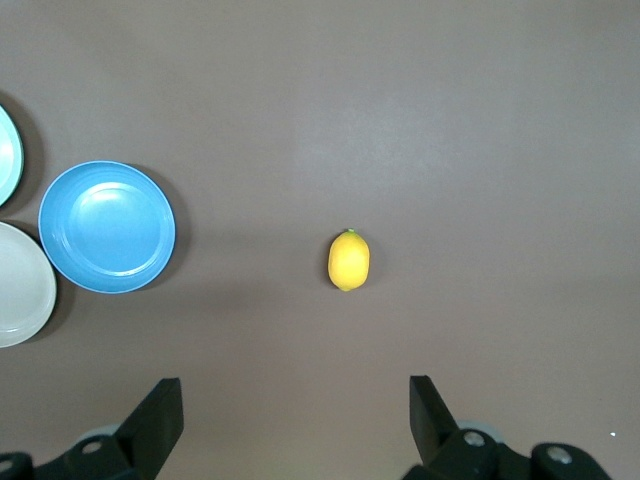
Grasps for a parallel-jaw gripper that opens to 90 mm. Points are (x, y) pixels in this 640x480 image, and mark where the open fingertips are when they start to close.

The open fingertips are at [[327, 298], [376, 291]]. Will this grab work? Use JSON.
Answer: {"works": false, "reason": "misses"}

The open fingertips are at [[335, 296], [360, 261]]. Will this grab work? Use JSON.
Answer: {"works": false, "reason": "finger_hits_object"}

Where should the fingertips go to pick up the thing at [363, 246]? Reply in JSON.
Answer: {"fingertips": [[322, 259], [373, 260]]}

